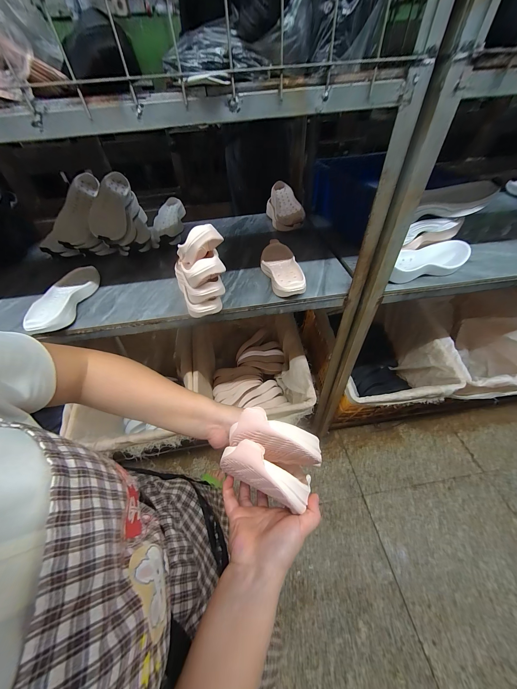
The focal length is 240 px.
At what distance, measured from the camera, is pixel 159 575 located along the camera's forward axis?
0.21 meters

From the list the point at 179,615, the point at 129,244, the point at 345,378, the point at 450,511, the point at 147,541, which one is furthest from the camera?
the point at 450,511

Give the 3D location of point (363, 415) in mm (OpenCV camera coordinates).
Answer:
(508, 343, 1151)

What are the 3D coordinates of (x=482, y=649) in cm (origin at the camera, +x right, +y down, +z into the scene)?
(76.7, 104.6, 81.7)

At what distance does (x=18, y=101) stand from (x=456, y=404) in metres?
1.77

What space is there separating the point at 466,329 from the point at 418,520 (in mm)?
1006

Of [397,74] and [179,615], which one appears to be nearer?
[179,615]

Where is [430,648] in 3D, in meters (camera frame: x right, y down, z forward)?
(0.587, 1.036, 0.812)

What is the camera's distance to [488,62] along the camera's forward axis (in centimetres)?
34.6

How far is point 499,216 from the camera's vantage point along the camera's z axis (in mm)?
1071

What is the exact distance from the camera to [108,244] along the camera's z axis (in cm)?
79.5

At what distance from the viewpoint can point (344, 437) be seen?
1310 mm

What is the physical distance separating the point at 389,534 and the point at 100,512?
50.72 inches

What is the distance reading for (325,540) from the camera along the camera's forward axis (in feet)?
3.34

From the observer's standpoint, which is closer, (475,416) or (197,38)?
(197,38)

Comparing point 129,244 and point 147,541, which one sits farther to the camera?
point 129,244

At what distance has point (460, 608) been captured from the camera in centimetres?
88.3

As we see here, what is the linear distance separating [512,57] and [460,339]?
53.58 inches

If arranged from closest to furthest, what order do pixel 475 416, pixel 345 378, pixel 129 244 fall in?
1. pixel 129 244
2. pixel 345 378
3. pixel 475 416

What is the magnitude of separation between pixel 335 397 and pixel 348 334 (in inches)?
14.70

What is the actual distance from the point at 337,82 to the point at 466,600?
1.60m

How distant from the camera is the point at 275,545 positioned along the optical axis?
243 mm

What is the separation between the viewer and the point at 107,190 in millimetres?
860
